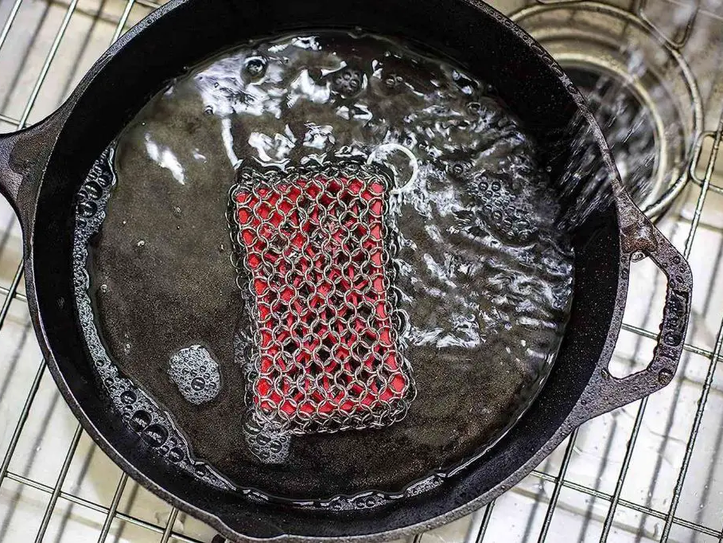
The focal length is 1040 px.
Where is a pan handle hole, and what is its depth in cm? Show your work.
Pixel: (639, 317)
Edges: (627, 376), (651, 260)
Apparent size = √((651 - 627)² + (376 - 260)²) = 118 px
Physical size ≈ 6.4 cm
Depth = focal length × physical size / apparent size = 1040 × 6.4 / 118 = 56.4 cm
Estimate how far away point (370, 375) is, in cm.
50.5
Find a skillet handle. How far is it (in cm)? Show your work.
Pixel: (672, 314)
Edges: (631, 401), (658, 230)
Apparent size = √((658 - 631)² + (401 - 230)²) = 173 px
Physical size ≈ 7.7 cm
Depth = focal length × physical size / apparent size = 1040 × 7.7 / 173 = 46.3 cm
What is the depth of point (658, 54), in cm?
58.9
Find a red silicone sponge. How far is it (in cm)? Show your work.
Pixel: (320, 299)
Edges: (300, 172), (339, 429)
Apparent size = √((339 - 300)² + (429 - 172)²) = 260 px
Physical size ≈ 12.7 cm
Depth = focal length × physical size / apparent size = 1040 × 12.7 / 260 = 50.8 cm
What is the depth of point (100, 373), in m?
0.522
